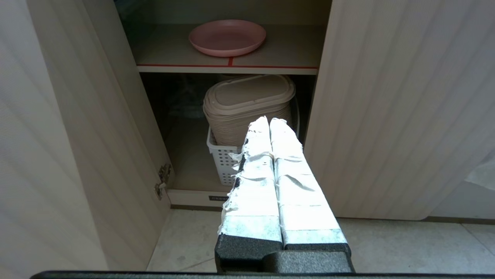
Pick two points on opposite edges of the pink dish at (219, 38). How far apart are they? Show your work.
True span ≈ 19.2 cm
Endpoints: (188, 38), (265, 38)
Span in the image = 265 − 188 = 77 px
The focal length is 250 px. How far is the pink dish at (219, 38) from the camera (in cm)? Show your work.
Depth = focal length × true span ÷ span in the image = 250 × 19.2 ÷ 77 = 62.3 cm
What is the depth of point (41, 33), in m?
0.326
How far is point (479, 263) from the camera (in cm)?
70.5
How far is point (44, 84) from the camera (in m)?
0.330
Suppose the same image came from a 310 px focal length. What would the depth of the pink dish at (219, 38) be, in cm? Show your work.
Depth = focal length × true span ÷ span in the image = 310 × 19.2 ÷ 77 = 77.3 cm
